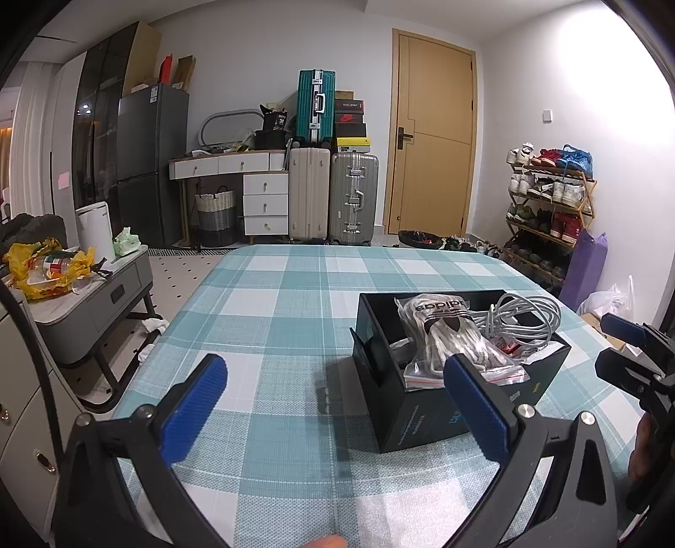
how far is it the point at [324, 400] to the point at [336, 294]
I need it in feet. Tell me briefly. Roughly 0.6 feet in a straight line.
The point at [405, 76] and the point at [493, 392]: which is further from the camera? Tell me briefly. The point at [405, 76] is farther.
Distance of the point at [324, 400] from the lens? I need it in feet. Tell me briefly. Looks like 0.7 feet.
